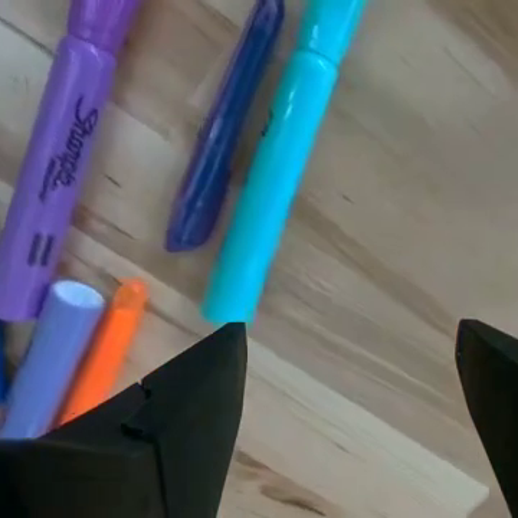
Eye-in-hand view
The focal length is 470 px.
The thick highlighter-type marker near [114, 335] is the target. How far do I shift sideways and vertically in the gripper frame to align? Move 0.082 m left and 0.028 m down.
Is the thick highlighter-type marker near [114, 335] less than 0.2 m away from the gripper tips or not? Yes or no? yes
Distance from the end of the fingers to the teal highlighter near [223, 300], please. Estimated at 0.063 m.
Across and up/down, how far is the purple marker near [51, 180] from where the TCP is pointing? About 0.093 m left and 0.028 m up.
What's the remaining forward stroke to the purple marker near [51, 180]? 0.049 m along the approach axis.
